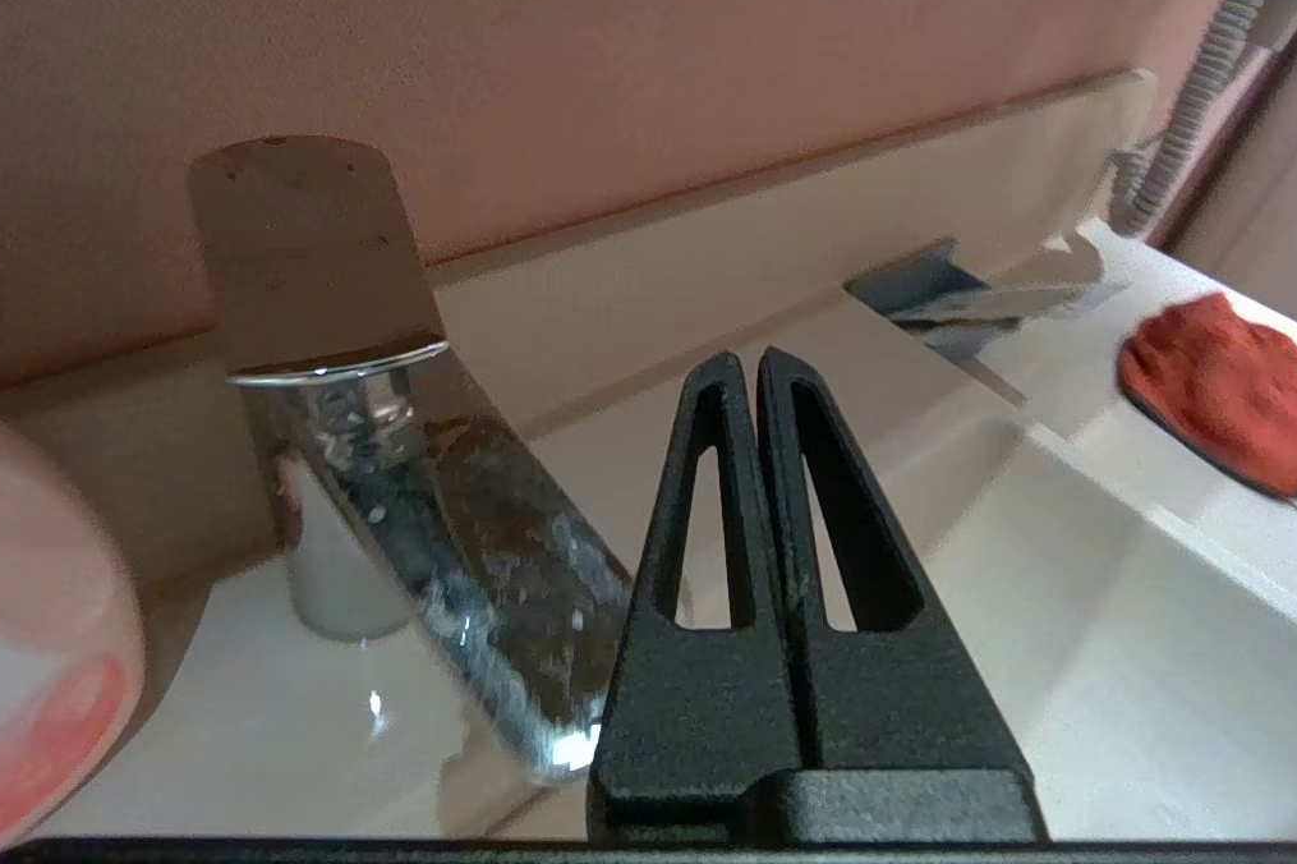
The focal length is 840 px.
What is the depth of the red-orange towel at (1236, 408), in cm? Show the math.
Real span: about 8.6 cm
Endpoints: (1201, 455), (1289, 340)
Apparent span = sqrt((1289 - 1201)^2 + (455 - 340)^2) = 145 px
Distance = focal length * real span / apparent span = 840 * 8.6 / 145 = 49.8 cm
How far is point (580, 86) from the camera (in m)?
0.291
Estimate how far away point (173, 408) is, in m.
0.256
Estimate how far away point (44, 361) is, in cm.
23.2
